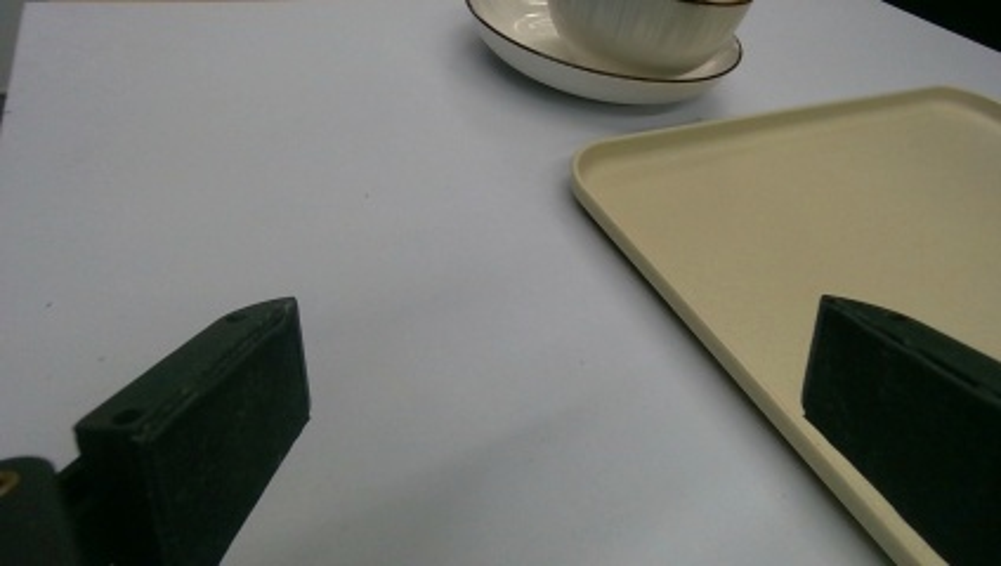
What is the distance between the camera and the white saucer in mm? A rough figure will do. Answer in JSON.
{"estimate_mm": 343}
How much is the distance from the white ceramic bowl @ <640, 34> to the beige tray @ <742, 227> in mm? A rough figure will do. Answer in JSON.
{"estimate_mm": 109}
